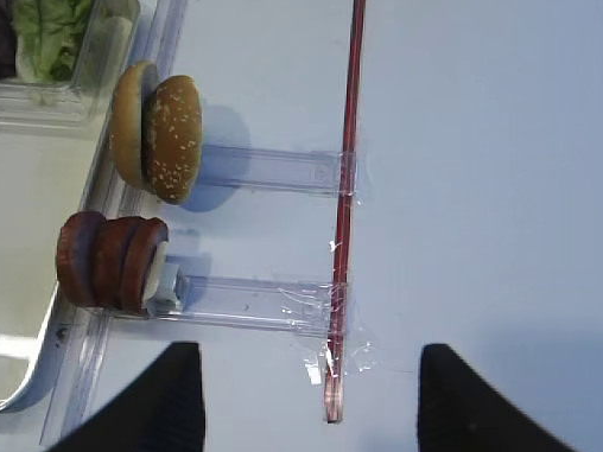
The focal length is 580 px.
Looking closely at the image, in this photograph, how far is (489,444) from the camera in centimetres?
8.0

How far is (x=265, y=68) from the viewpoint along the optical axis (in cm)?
51.1

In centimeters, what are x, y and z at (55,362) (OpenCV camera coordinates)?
(-16.6, 9.2, 39.7)

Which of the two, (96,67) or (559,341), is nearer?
(559,341)

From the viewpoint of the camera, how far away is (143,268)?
0.365 m

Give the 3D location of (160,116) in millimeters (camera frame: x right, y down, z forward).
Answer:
(-94, -73, 389)

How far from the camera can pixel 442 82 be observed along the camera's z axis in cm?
50.6

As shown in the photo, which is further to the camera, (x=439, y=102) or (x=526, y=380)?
(x=439, y=102)

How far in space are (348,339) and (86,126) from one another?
27.4 cm

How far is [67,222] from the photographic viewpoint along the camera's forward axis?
1.195ft

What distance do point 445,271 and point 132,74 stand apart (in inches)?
10.28

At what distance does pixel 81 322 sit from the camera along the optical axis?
41.0cm

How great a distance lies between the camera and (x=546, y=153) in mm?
475

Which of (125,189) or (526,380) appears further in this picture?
(125,189)

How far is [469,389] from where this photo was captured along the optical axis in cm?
9.5

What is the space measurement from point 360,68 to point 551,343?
0.276 metres

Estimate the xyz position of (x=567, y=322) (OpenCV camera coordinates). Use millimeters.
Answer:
(190, 69, 413)

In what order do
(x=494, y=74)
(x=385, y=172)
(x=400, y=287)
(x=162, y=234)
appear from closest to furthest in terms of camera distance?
1. (x=162, y=234)
2. (x=400, y=287)
3. (x=385, y=172)
4. (x=494, y=74)

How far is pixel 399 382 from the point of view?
0.393 meters

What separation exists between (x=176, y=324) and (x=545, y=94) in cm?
36.3

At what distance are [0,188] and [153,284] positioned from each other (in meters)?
0.177

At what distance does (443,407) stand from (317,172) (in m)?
0.374

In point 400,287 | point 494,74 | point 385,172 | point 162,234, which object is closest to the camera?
point 162,234
